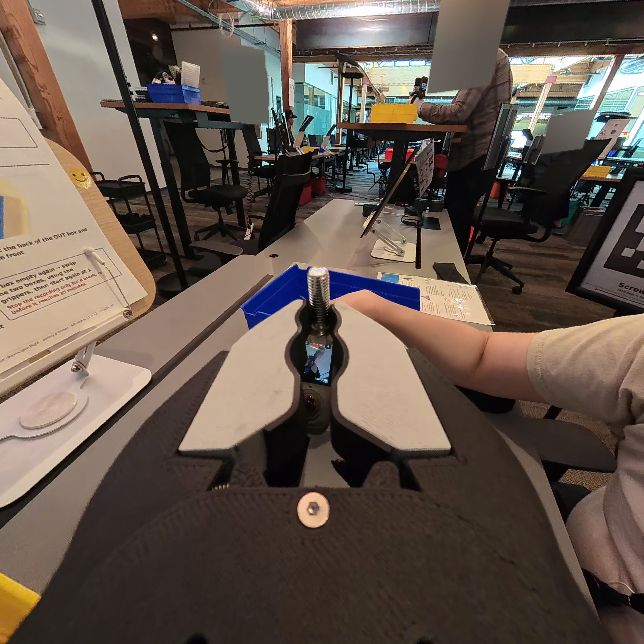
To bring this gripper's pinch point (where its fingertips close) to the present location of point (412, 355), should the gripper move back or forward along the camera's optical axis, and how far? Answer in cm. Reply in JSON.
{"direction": "back", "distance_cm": 5.2}

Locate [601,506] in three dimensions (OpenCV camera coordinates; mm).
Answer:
(366, 242, 353)

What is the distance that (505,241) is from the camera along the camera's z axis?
3.332m

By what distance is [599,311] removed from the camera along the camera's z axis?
81.32 inches

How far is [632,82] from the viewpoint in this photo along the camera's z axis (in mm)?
4456

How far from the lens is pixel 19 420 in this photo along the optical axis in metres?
0.369

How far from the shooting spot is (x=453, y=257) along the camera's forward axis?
3.512ft

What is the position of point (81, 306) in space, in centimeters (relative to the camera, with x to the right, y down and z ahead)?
(-29.5, -1.9, 33.1)

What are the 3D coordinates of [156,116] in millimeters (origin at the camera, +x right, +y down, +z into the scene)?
(-1213, -1505, 1980)

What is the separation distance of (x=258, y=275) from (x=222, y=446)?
77.5cm

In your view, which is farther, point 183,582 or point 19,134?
point 19,134

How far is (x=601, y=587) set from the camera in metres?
0.292

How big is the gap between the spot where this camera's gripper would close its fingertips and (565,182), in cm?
254.3

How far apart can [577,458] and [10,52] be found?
3.560 metres

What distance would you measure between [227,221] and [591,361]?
13.048 feet

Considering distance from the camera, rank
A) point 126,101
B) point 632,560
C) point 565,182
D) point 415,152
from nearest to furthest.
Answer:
point 632,560 < point 415,152 < point 126,101 < point 565,182

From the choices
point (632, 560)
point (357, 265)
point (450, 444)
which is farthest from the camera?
point (357, 265)

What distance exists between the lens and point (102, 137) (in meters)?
4.080

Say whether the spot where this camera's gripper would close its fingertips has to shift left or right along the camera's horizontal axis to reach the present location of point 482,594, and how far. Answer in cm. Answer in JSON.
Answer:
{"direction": "right", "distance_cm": 2.5}

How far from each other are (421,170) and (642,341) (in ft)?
9.451

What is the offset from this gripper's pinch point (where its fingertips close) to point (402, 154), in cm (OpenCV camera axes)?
(52.0, -107.2, 159.6)

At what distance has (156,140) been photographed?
2109mm

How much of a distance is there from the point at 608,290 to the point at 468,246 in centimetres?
150.7

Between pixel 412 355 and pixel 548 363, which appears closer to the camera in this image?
pixel 412 355

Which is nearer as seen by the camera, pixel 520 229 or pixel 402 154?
pixel 402 154

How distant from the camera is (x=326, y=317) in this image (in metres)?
0.128
